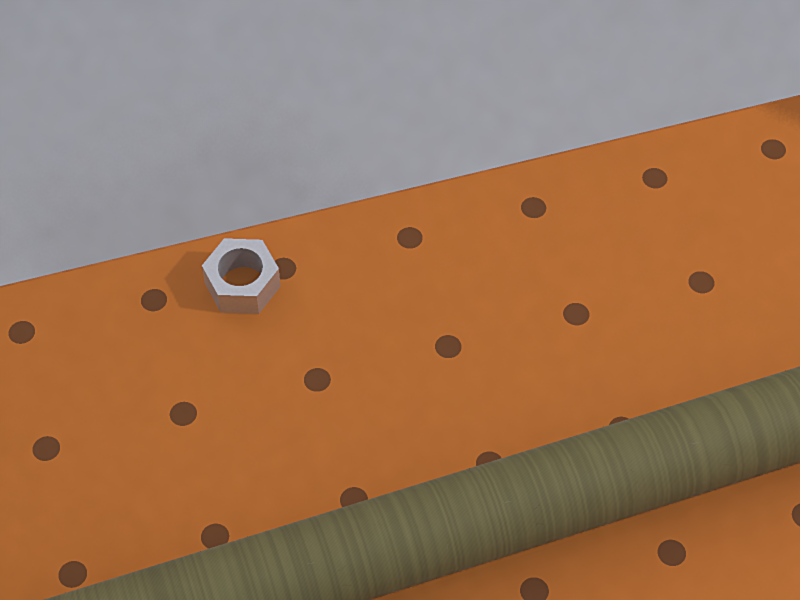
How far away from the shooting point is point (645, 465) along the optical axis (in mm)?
465

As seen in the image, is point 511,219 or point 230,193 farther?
point 230,193

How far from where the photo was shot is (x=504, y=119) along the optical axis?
1.67 metres

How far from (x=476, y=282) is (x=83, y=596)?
15.0cm

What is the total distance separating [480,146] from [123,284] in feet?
3.77

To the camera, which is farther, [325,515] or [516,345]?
[516,345]

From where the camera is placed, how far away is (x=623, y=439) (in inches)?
18.42

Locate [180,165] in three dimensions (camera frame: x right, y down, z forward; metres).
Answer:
(-0.202, -0.124, 1.639)

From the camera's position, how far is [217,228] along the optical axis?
1.60 metres

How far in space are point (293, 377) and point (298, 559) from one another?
0.07 m

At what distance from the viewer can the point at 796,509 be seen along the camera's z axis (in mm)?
485

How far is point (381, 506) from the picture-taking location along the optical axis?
45.9 cm

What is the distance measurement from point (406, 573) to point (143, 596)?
0.07 meters

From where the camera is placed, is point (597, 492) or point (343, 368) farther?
point (343, 368)

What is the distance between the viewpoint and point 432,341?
51.2 cm

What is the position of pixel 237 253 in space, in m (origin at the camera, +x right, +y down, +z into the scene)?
(-0.047, -0.014, 0.519)

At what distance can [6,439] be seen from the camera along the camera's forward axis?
1.626ft

